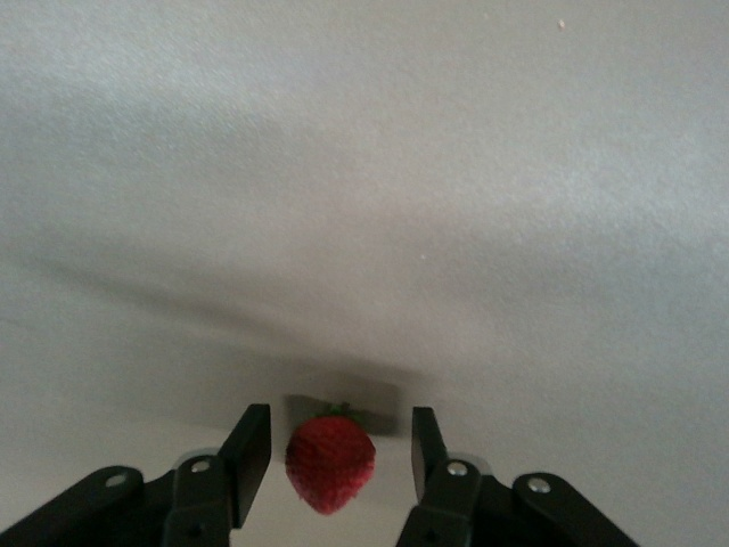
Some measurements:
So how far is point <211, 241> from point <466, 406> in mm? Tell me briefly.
Looks like 110 mm.
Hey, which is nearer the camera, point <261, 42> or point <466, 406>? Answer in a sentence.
That would be point <261, 42>.
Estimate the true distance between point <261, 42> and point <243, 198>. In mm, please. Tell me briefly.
49 mm
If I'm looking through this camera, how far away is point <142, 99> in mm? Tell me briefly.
Estimated at 143 mm.
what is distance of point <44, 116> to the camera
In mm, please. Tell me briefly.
Estimated at 145 mm.
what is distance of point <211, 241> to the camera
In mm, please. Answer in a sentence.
I'd say 153 mm.
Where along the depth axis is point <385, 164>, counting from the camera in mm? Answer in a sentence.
Point <385, 164> sits about 146 mm away.
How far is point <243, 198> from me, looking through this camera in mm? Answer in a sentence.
That's 149 mm.
